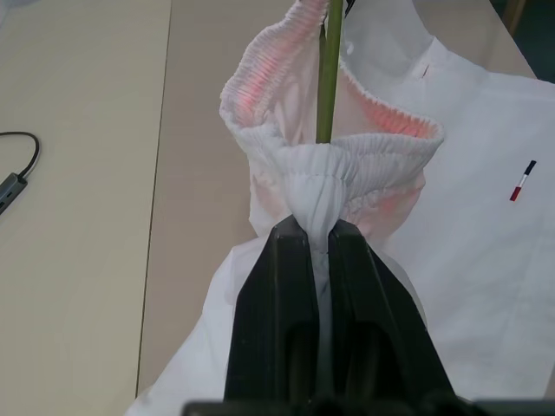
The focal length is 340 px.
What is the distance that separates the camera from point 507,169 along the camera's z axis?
0.251m

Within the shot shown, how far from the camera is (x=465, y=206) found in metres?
0.249

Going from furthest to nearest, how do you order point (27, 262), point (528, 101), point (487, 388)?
point (27, 262), point (528, 101), point (487, 388)

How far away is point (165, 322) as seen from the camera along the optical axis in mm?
280

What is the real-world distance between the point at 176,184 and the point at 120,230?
75 millimetres

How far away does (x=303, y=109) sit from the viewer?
143mm

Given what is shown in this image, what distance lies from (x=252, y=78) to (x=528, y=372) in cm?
22.6

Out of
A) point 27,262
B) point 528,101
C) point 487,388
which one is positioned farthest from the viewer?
point 27,262

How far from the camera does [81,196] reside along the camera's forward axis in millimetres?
391

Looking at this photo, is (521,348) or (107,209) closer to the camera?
(521,348)

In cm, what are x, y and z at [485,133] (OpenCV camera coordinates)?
(16.7, -6.0, 26.9)

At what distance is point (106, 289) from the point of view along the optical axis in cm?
31.8

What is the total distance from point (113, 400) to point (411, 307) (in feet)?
0.950

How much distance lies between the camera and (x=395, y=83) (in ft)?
1.054

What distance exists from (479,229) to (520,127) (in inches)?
3.75

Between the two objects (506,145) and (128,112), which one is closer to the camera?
(506,145)

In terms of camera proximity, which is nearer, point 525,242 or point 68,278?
point 525,242

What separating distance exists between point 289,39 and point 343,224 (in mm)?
86

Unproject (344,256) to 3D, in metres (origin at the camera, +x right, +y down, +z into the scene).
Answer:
(0.014, 0.010, 0.071)

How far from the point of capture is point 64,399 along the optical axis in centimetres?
27.8

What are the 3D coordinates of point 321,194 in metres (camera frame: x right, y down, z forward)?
(0.011, -0.003, 0.081)

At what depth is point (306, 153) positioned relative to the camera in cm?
8.4
